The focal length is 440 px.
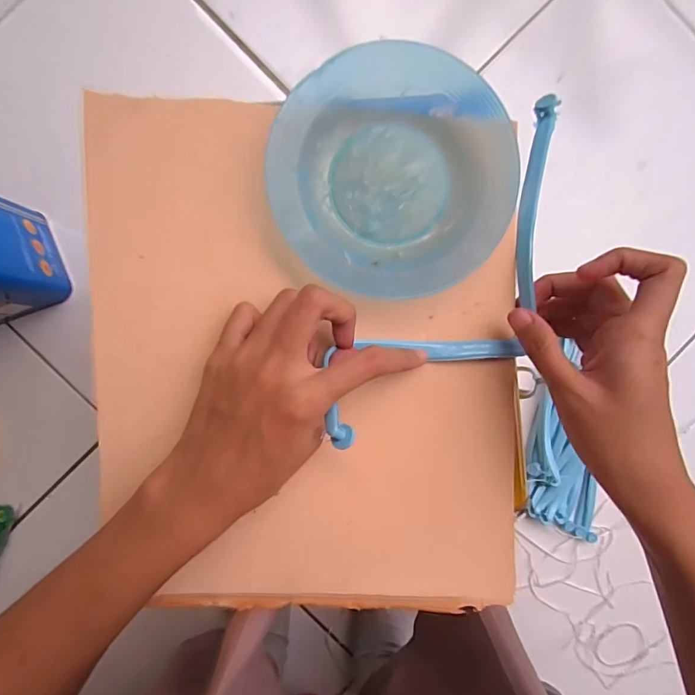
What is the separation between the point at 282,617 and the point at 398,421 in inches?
12.53

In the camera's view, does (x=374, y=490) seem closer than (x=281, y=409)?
No

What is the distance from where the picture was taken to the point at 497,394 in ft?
0.830

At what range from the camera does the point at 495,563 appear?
249mm

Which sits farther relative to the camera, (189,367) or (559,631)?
(559,631)

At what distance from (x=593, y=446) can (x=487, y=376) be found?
0.065 meters

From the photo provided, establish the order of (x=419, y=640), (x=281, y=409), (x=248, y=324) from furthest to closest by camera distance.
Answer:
1. (x=419, y=640)
2. (x=248, y=324)
3. (x=281, y=409)

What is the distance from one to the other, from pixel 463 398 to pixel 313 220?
0.132 metres

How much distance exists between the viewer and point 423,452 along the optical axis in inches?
10.10

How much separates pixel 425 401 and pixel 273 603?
0.479ft

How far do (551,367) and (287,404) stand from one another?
13.0 cm

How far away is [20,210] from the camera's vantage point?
437 mm

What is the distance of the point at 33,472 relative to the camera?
51.3 cm

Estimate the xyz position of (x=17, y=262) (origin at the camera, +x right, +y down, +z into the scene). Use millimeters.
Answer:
(-307, -79, 409)

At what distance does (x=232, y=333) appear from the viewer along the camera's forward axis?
233 millimetres

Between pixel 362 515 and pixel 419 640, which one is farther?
pixel 419 640

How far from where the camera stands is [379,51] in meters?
0.226

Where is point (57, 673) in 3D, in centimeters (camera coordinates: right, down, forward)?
(-13.6, 15.3, 20.6)

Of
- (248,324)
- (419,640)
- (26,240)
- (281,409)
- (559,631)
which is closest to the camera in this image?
(281,409)

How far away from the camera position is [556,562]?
0.502 m

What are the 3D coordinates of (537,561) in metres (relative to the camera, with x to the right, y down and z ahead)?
(0.219, 0.246, 0.503)

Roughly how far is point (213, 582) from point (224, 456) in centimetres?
8.6

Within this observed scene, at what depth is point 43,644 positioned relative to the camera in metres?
0.204
